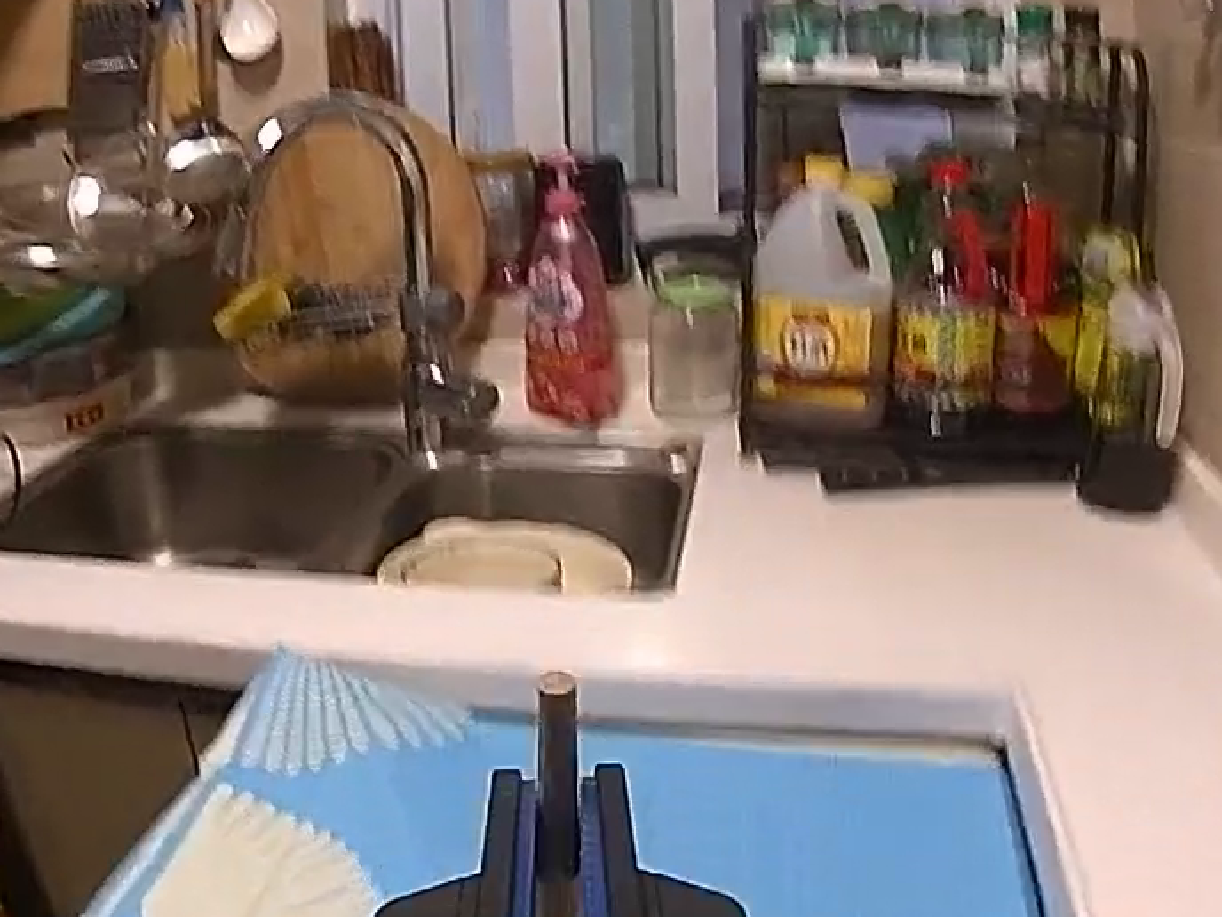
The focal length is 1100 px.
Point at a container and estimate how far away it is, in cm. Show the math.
Location: (825, 255)
Opposite edges: (821, 429), (825, 160)
Apparent size = sqrt((825 - 821)**2 + (429 - 160)**2) = 269 px
Actual size ~ 25.5 cm
Depth = focal length * actual size / apparent size = 1100 * 25.5 / 269 = 104.3 cm
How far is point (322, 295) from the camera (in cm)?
103.9
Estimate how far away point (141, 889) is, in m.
0.549
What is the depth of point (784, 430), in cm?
101.9
